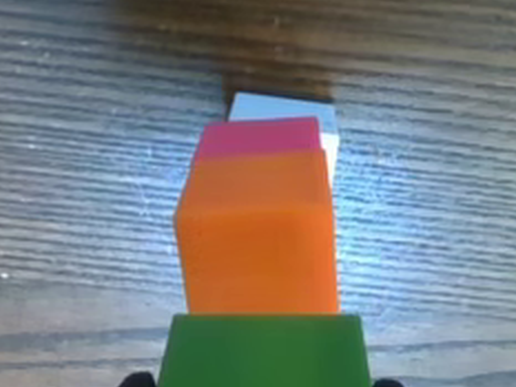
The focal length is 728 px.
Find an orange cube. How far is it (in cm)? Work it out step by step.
Position in the image: (258, 228)
Edge pixels: (176, 240), (332, 231)
Apparent size = √((332 - 176)² + (240 - 231)²) = 156 px
Real size ≈ 2.6 cm
Depth = focal length · real size / apparent size = 728 · 2.6 / 156 = 12.1 cm
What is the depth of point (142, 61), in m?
0.188
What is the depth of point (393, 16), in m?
0.183
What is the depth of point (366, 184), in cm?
19.9
